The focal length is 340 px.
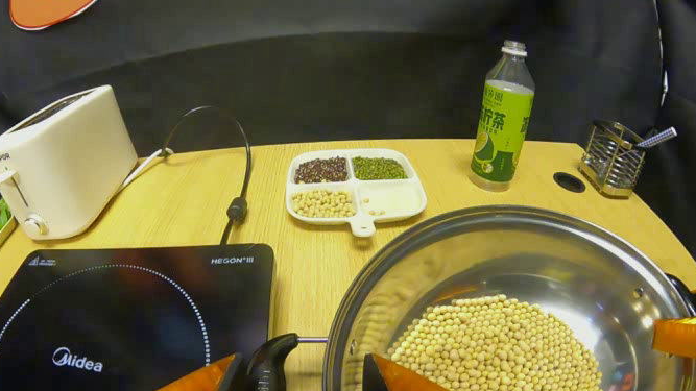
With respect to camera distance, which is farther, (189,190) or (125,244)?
(189,190)

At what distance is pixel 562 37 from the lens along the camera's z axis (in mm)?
496

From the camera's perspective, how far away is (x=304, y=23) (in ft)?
1.536

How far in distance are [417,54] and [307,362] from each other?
1.748 feet

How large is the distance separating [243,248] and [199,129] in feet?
1.255

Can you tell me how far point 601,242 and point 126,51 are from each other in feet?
2.242

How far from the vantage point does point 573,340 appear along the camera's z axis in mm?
178

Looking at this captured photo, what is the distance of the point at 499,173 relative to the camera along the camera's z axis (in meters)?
0.365

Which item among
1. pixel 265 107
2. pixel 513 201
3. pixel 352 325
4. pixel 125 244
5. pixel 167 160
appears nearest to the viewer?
pixel 352 325

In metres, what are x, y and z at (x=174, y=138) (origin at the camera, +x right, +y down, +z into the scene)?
(-0.302, -0.121, 0.526)

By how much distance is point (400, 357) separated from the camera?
17.7cm

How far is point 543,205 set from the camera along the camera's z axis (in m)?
0.350

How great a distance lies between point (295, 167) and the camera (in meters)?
0.411

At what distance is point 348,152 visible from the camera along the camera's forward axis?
0.432m

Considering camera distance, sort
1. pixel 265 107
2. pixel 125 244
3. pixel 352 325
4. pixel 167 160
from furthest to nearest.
pixel 265 107, pixel 167 160, pixel 125 244, pixel 352 325

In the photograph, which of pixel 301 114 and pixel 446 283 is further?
pixel 301 114

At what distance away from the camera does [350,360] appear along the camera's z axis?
133 mm

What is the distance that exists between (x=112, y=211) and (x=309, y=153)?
0.895 ft

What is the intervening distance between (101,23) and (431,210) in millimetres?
627

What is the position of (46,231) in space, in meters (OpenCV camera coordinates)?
(-0.348, 0.039, 0.268)

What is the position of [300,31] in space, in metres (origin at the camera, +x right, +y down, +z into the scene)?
(-0.069, -0.300, 0.474)

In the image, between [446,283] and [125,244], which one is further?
[125,244]

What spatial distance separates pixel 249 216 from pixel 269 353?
0.224 meters
